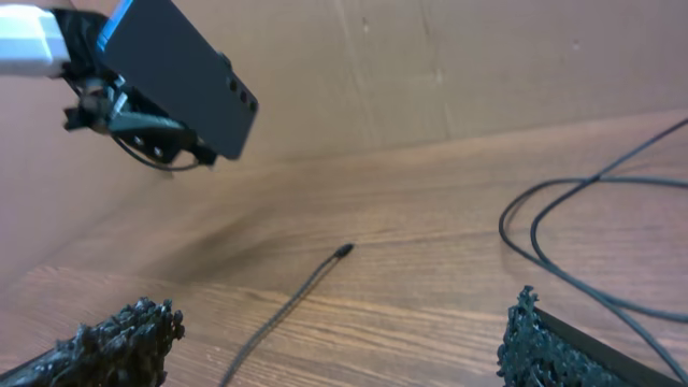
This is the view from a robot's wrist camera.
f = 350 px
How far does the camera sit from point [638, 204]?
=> about 14 in
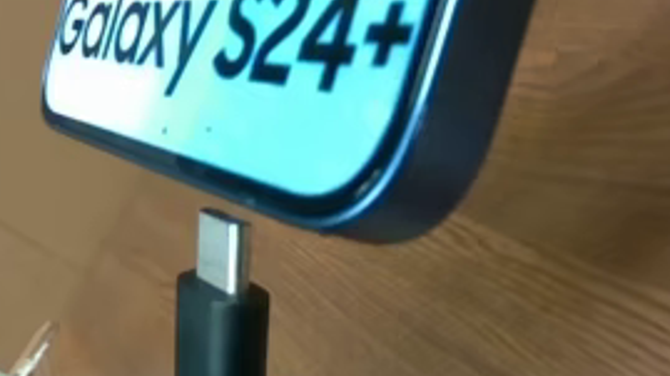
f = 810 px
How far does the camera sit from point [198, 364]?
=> about 3 in
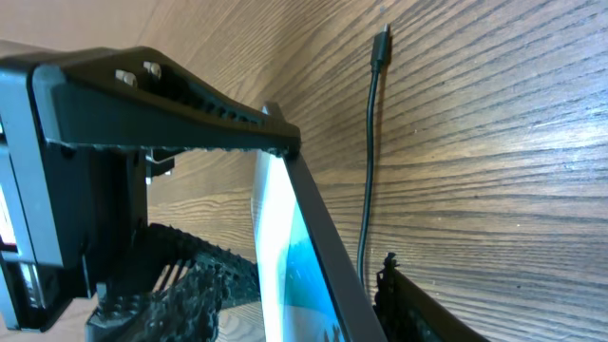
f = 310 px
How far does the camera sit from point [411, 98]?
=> about 8 in
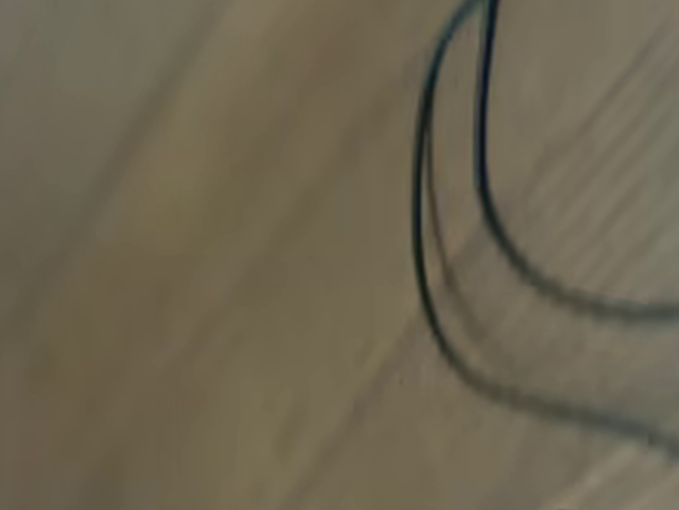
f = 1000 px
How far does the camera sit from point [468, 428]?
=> about 17 in
